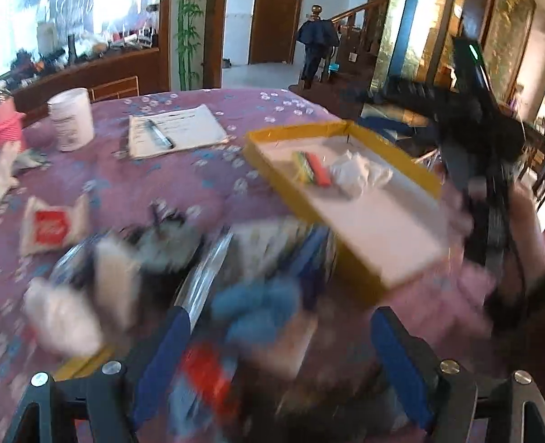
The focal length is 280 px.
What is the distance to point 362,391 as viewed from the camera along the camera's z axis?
181 mm

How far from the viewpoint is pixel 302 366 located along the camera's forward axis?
0.20 meters

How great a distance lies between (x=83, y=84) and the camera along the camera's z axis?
841 mm

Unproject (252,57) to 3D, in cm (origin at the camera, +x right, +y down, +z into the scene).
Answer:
(-37.1, -289.1, 430.2)

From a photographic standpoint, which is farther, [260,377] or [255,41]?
[255,41]

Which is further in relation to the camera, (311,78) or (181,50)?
(311,78)

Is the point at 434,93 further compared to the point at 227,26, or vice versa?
the point at 227,26

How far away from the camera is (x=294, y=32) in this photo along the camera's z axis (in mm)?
4258

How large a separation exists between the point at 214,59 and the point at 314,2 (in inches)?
172.29

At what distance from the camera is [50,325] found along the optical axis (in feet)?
0.50

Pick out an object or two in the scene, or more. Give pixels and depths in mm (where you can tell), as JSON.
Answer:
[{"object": "pen", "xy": [159, 132], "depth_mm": 467}, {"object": "red-and-white packet", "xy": [50, 225], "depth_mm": 239}, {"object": "striped sponge pack", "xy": [314, 166], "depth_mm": 390}, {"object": "yellow-rimmed box", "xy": [399, 157], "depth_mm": 428}, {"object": "pink bottle", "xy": [3, 126]}, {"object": "crumpled white cloth", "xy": [359, 173], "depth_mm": 368}]

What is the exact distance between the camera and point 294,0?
12.483ft

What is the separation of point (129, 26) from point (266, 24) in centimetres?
406.6

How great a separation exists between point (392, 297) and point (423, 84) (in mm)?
200

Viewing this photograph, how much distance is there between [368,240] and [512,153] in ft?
0.64

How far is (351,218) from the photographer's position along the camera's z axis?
0.34 meters

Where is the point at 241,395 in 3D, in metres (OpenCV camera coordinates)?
(-0.022, 0.117, 0.161)

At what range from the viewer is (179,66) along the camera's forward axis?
3.851ft
